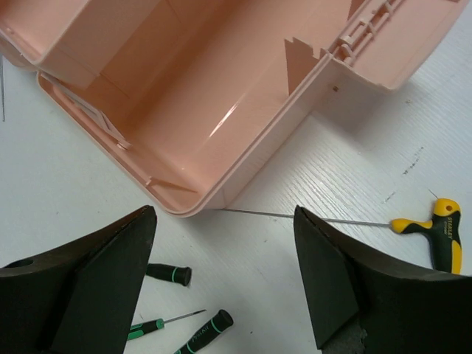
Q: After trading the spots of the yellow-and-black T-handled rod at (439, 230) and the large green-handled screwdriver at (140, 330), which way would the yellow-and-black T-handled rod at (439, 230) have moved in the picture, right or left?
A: left
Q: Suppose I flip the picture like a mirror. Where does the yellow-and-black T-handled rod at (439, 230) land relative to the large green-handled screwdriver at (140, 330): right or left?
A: left
